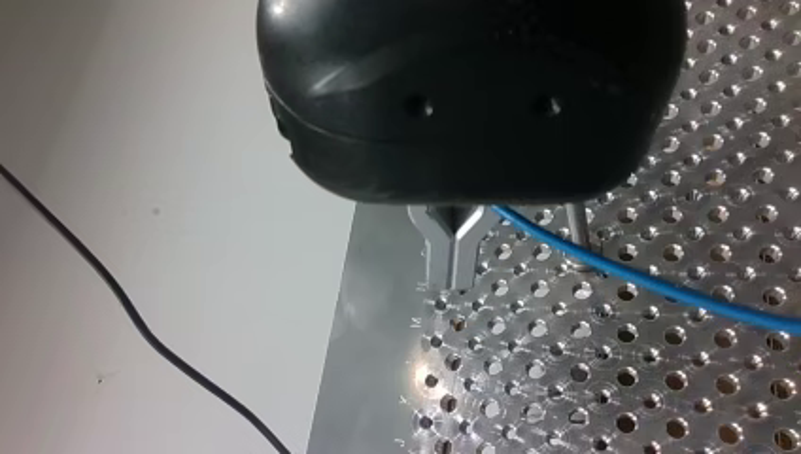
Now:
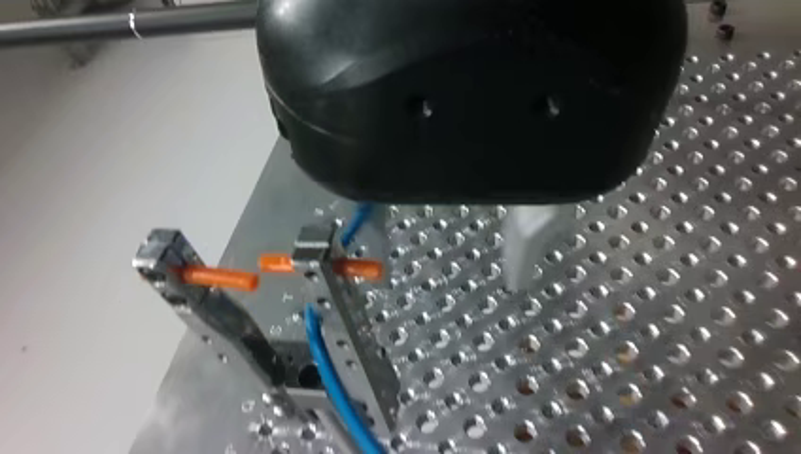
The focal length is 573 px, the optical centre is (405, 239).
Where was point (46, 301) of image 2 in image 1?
[166, 167]
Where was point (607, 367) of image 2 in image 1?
[739, 121]
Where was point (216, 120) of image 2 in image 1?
out of view
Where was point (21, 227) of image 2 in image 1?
[125, 103]
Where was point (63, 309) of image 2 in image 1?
[182, 172]
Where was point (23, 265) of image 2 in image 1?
[137, 138]
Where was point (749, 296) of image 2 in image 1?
out of view
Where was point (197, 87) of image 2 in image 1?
out of view
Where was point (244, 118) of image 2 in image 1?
out of view
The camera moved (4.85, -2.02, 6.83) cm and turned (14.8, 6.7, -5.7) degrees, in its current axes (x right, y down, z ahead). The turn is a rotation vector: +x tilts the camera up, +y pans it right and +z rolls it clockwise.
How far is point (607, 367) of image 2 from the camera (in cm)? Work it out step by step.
In image 1: (739, 121)
Lens distortion: small
With the camera's turn undone = (739, 121) rotated by (-14.8, -6.7, 5.7) degrees = (653, 301)
Shift in y = 301 − 367 = -66 px
Pixels from centre = 301 − 239 = 62 px
Depth = (focal length × move down − pixels from centre × move ahead) / shift = (573 × (-2.02) − 62 × 6.83) / (-66) = (-1157.46 − 423.46) / (-66) = -1580.92 / (-66) = 24.0 cm
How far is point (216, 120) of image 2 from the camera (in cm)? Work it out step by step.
In image 1: out of view, so can't triangulate
Depth by eye ≈ 162.3 cm
